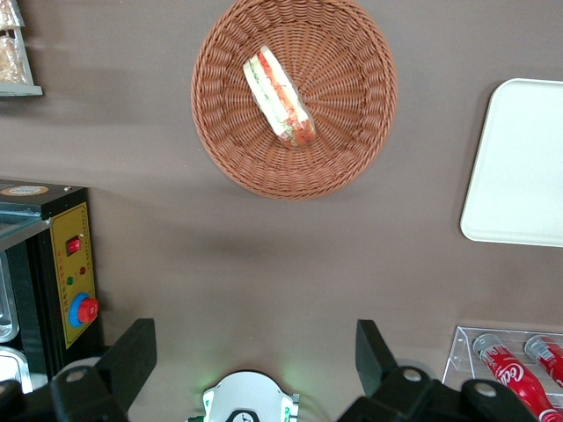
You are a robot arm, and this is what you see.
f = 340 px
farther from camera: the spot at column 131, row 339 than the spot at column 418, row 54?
Nope

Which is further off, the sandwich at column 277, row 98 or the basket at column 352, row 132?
The basket

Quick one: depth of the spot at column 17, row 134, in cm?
56.2 cm

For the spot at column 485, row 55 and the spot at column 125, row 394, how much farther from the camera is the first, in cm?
39.2 cm

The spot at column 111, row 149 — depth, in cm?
56.6 cm

